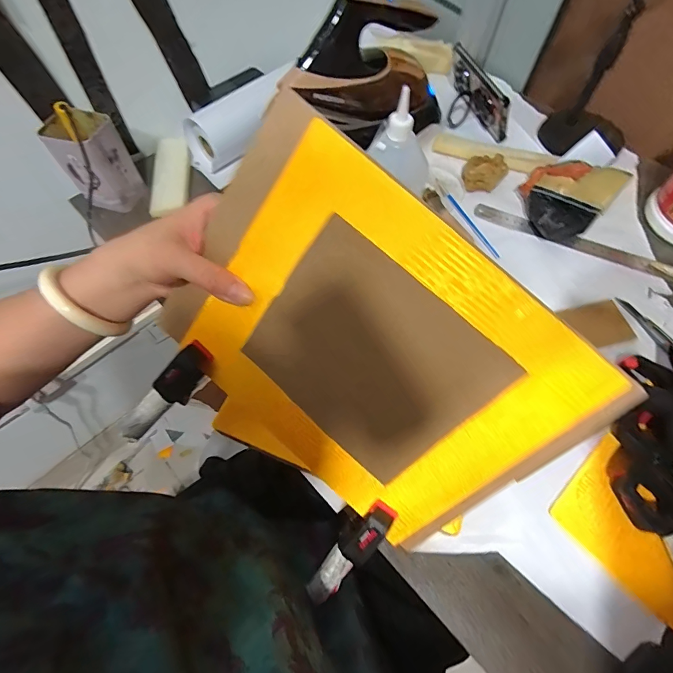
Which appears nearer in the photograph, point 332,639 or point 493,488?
point 493,488

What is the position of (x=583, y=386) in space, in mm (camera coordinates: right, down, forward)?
(143, 29, 226)

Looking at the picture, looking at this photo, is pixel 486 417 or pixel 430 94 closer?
pixel 486 417

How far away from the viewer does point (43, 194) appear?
52.5 centimetres

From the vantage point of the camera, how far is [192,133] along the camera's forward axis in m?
0.56

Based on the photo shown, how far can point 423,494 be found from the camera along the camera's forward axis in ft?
0.94

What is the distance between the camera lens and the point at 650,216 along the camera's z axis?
550mm

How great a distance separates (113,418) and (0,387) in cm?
67.5

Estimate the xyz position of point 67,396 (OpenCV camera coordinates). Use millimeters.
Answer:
(-571, 128, 828)

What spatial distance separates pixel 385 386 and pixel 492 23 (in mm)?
751

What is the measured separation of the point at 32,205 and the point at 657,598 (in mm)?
830

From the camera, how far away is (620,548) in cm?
37.1

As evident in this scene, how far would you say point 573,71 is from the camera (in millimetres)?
677

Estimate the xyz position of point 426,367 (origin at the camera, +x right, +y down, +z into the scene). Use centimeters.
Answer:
(5.8, 2.0, 25.2)

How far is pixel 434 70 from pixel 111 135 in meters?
0.57

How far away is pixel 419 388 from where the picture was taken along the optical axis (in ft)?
0.85

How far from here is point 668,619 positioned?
0.34m

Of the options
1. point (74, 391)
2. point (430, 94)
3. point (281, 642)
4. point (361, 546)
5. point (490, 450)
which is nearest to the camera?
point (281, 642)

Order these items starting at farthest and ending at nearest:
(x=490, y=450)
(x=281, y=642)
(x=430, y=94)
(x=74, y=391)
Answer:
1. (x=74, y=391)
2. (x=430, y=94)
3. (x=490, y=450)
4. (x=281, y=642)

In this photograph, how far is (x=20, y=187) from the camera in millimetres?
505

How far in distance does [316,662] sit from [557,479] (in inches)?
11.62

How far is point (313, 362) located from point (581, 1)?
75.2 centimetres

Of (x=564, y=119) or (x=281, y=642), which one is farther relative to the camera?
(x=564, y=119)
